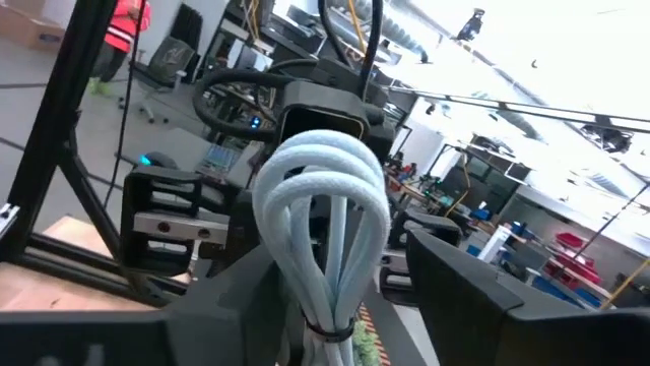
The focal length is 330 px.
Which one is deeper in the image, the point at x=147, y=79 or the point at x=284, y=15?
=> point at x=284, y=15
Let me know the depth of the point at x=493, y=240. Report lengths in m. Number only.
=> 4.36
How far away from the viewer does the point at x=103, y=36 sit in m? Number only.
=> 0.48
Need the closer of the point at x=574, y=76 and the point at x=606, y=146 to the camera.
=> point at x=574, y=76
Camera-to-point at x=471, y=51 range in m? Number only.
=> 4.54
Estimate the distance that separates the point at x=147, y=79 and the point at x=606, y=146. Report lengths in m. Number only.
=> 6.57
Distance, the point at x=284, y=15 to the point at x=493, y=240 in m? Number only.
=> 4.66
